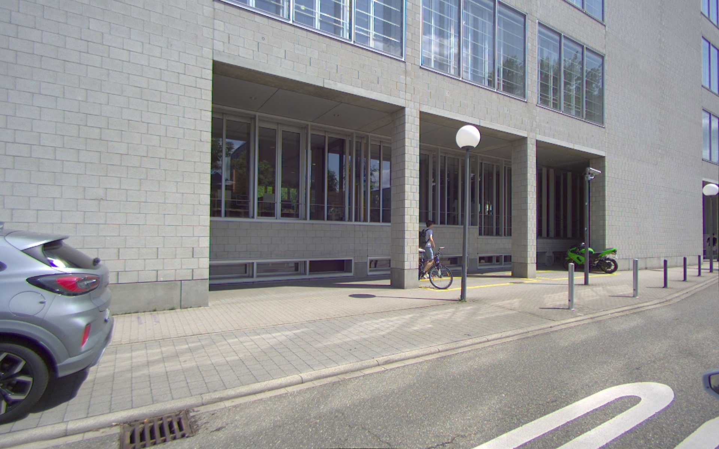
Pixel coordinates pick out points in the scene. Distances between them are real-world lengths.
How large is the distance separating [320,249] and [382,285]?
96.7 inches

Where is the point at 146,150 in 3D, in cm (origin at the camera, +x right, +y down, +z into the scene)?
(-392, -135, 671)

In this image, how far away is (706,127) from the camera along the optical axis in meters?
22.7

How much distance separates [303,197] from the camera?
11.4 metres

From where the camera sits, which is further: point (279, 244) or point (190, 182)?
point (279, 244)

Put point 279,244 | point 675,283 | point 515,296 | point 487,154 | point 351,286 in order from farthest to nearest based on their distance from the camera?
1. point 487,154
2. point 675,283
3. point 279,244
4. point 351,286
5. point 515,296

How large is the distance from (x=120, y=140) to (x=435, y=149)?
1056cm

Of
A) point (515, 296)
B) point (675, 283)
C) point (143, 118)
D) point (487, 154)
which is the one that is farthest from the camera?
point (487, 154)

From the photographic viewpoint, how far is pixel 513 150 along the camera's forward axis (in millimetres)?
13194

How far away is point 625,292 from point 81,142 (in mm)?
12183

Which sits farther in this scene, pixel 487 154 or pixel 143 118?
pixel 487 154

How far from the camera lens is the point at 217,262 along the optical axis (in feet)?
33.7

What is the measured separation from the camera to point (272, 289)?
898cm

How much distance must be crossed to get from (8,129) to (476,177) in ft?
45.9

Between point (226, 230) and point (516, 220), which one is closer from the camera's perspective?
point (226, 230)

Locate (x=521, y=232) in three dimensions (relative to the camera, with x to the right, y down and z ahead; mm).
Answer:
(5582, 194, 12892)

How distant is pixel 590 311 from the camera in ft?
24.0

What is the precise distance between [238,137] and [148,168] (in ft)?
25.9

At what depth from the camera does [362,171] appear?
12678 mm

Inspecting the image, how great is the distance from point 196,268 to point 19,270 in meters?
4.03

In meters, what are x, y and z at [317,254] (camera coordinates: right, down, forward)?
(-1.37, 0.81, 11.38)

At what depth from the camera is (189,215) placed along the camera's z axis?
278 inches

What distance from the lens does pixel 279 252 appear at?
35.2 feet
